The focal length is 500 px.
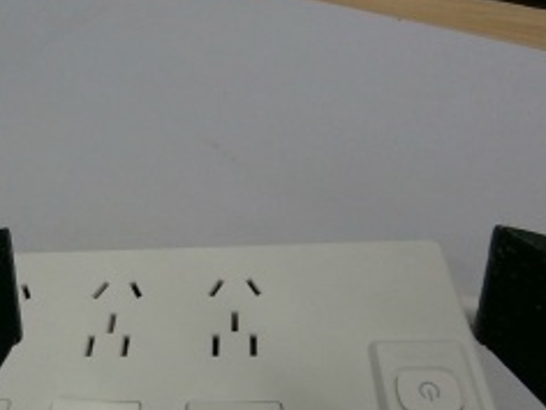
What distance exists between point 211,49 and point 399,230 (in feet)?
0.63

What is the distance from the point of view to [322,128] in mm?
284

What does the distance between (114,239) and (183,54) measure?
168 millimetres

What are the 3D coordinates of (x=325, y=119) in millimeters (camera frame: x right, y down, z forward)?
(28, -48, 290)

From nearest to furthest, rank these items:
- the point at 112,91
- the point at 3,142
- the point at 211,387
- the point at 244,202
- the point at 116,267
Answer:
1. the point at 211,387
2. the point at 116,267
3. the point at 244,202
4. the point at 3,142
5. the point at 112,91

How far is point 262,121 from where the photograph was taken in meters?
0.29

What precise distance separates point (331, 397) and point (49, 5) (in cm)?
40.4

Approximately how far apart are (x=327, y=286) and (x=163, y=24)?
278 millimetres

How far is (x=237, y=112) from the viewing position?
0.30 metres

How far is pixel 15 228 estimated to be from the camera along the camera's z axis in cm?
23.7

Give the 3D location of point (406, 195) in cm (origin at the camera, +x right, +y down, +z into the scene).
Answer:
(6.1, -0.4, 24.8)

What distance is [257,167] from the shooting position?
0.864 feet

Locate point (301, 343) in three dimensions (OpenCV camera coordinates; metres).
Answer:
(0.009, 0.046, 0.168)

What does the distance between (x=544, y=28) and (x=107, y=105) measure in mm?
302

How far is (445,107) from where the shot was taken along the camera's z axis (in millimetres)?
294

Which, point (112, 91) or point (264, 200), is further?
point (112, 91)

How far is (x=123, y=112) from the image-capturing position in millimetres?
301

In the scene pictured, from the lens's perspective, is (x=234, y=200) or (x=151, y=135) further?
(x=151, y=135)

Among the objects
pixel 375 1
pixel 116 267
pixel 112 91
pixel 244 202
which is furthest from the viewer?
pixel 375 1

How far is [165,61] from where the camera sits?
0.34 m

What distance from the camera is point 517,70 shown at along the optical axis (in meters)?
0.32

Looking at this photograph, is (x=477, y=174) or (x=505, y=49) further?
(x=505, y=49)

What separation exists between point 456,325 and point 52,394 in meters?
0.13
